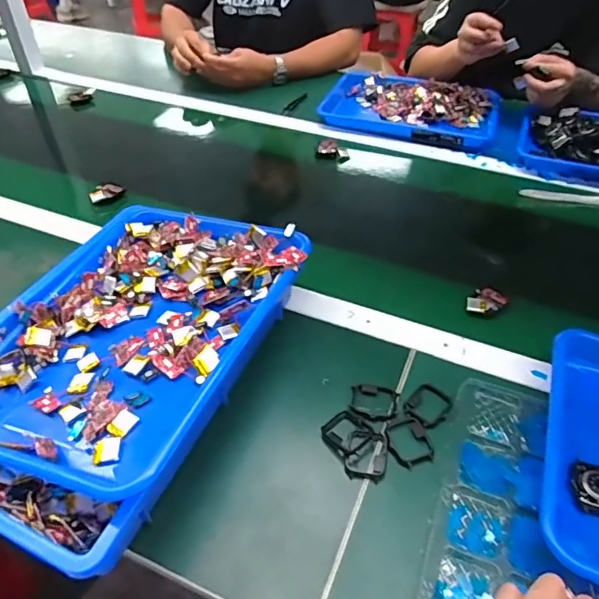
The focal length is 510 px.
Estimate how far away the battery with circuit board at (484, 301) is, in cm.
59.1
